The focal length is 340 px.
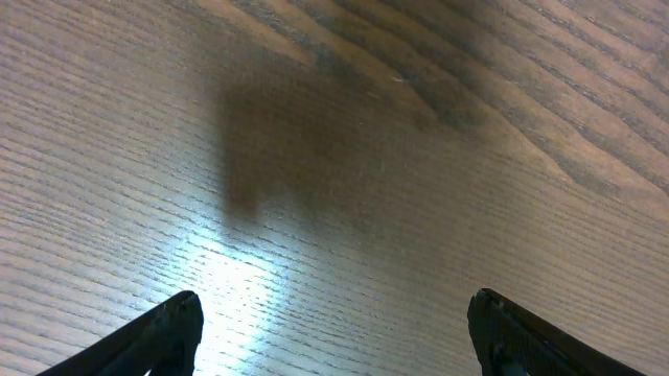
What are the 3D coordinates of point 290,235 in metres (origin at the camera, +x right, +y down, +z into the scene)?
(-0.021, 0.021, 0.153)

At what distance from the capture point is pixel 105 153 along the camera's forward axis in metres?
0.138

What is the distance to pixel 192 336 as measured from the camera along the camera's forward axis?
3.56 inches

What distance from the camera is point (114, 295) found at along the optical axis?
5.77 inches

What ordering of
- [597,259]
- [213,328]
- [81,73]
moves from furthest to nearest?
1. [597,259]
2. [213,328]
3. [81,73]

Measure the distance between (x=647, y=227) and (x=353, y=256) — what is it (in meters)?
0.158

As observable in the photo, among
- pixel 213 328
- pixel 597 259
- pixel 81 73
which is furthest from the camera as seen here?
pixel 597 259

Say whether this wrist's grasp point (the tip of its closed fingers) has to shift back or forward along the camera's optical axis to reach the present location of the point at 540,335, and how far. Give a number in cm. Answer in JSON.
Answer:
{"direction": "back", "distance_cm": 3.0}

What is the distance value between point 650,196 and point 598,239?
3.5cm

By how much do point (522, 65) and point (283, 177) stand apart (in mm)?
121

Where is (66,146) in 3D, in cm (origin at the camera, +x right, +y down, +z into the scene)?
(-10.9, -1.7, 13.6)

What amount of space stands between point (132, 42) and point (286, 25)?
0.062 m

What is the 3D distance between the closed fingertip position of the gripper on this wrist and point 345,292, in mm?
67

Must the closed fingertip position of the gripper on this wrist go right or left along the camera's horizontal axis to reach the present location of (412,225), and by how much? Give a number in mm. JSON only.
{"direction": "right", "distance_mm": 37}

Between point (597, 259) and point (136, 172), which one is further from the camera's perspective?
point (597, 259)

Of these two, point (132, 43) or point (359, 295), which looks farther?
point (359, 295)

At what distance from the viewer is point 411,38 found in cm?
14.8

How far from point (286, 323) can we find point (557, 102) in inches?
6.53

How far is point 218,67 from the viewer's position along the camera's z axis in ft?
0.457

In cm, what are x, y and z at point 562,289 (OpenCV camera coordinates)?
(11.8, 5.3, 17.6)

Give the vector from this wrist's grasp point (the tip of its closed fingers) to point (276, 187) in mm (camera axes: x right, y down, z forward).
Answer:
(-25, -34, 54)

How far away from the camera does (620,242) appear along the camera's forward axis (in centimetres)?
17.7

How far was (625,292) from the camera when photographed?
7.15 inches

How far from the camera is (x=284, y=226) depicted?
0.152 m

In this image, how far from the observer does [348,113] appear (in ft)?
0.488

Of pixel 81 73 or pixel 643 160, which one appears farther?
pixel 643 160

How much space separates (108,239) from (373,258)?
116mm
